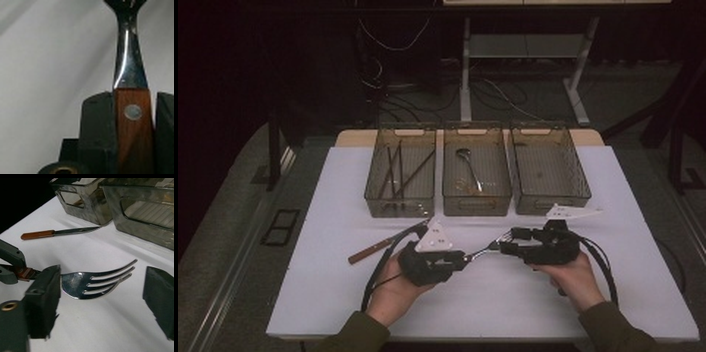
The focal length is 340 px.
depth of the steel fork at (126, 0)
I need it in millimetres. 136 mm
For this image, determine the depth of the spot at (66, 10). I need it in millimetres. 243 mm
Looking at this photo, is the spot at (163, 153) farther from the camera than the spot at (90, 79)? No
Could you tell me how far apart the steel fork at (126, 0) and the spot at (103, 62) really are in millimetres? 81 mm
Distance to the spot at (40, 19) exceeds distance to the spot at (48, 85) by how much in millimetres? 34 mm
